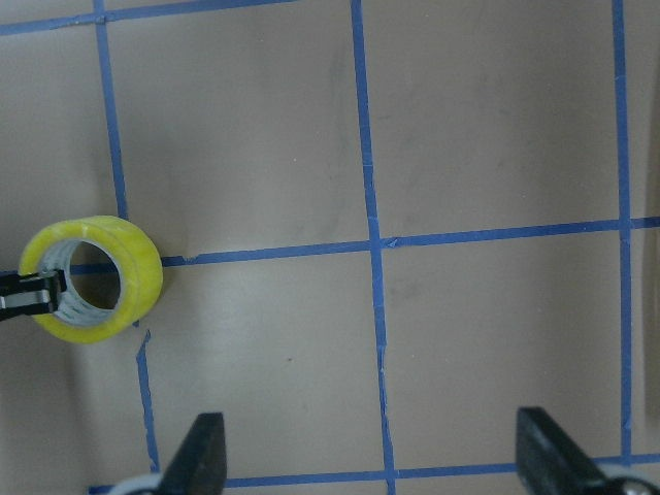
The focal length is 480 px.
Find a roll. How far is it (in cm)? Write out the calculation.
Position in the image: (78, 322)
Edge pixels: (76, 220), (111, 335)
Apparent size = √((111 - 76)² + (335 - 220)²) = 120 px
Real size ≈ 10.7 cm
Distance = focal length · real size / apparent size = 480 · 10.7 / 120 = 42.8 cm
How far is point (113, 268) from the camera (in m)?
0.48
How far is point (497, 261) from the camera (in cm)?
46.6
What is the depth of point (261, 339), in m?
0.48
